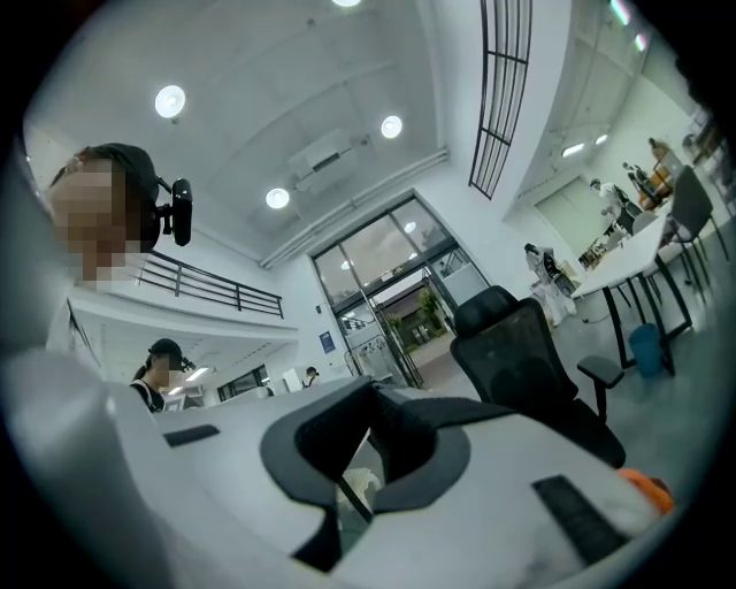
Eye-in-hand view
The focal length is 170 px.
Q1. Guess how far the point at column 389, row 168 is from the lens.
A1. Estimated at 4.628 metres.

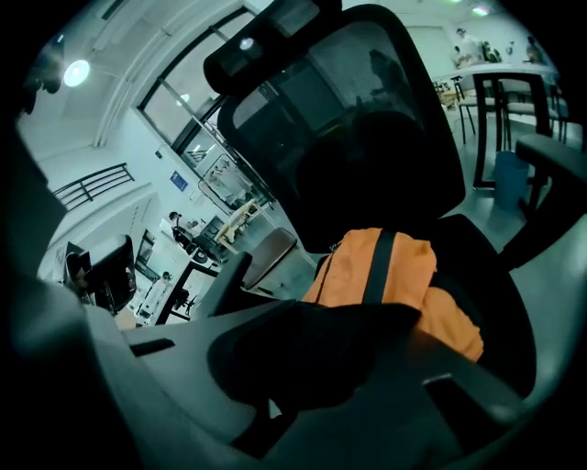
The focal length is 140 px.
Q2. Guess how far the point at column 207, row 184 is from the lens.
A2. Estimated at 2.710 metres.

